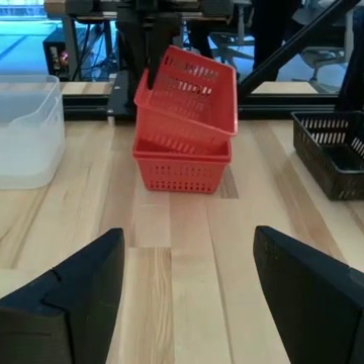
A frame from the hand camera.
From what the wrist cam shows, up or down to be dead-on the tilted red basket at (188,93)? Up.
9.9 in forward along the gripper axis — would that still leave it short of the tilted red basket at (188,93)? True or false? True.
